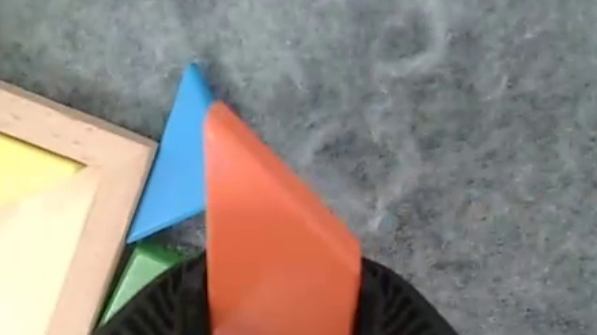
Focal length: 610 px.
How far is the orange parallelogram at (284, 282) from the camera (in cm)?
11.4
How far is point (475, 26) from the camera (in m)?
0.154
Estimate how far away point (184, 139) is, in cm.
15.1
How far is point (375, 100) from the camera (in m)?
0.157
